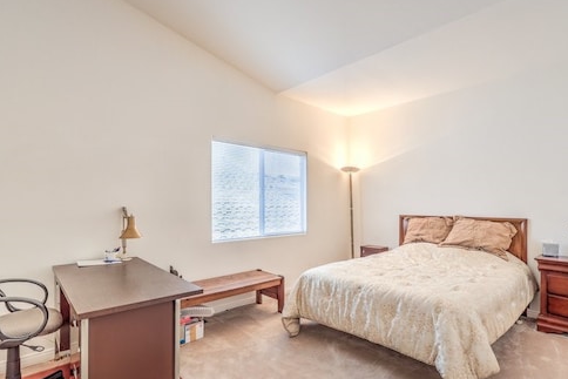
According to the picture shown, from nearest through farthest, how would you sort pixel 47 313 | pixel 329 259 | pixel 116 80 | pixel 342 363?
pixel 47 313 → pixel 342 363 → pixel 116 80 → pixel 329 259

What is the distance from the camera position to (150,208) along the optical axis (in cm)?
307

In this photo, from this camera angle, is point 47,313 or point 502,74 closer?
point 47,313

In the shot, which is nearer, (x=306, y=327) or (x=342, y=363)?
(x=342, y=363)

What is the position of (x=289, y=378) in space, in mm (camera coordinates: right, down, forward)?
(41, 1312, 2101)

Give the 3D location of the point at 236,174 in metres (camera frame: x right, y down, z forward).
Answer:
(-0.55, -0.17, 3.78)

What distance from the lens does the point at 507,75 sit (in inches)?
134

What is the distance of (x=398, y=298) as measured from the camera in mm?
2151

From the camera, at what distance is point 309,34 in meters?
2.97

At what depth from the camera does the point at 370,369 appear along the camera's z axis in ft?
7.18

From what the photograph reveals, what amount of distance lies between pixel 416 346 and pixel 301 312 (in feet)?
3.56

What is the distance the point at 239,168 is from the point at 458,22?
101 inches

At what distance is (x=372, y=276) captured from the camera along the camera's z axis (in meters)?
2.55

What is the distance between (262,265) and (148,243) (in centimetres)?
141

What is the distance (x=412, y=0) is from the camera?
2391 mm

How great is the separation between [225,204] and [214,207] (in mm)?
150

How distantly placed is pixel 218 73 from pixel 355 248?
3229 millimetres

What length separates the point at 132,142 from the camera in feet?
9.82

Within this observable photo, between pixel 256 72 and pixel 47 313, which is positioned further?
pixel 256 72

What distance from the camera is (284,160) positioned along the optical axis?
431cm

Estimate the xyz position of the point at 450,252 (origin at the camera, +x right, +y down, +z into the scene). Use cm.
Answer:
(178, 68, 323)

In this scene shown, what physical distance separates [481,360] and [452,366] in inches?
7.8

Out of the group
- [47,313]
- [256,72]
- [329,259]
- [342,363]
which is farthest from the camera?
[329,259]
